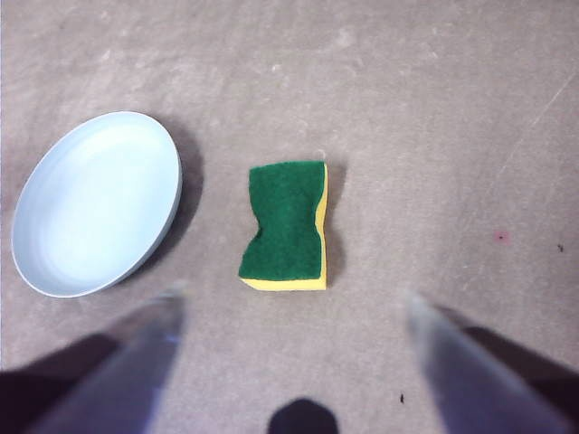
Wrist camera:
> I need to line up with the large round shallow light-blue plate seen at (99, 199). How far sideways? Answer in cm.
Left: 20.6 cm
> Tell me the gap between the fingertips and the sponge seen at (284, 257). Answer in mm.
173 mm
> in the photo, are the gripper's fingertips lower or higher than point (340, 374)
Higher
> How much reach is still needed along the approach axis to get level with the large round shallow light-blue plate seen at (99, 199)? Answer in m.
0.293 m
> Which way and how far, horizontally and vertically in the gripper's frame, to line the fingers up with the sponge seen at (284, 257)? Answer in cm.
Left: 0.9 cm, down: 6.7 cm
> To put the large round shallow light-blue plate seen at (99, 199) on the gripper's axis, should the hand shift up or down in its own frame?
Down
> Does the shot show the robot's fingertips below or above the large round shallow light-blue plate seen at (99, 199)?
Below
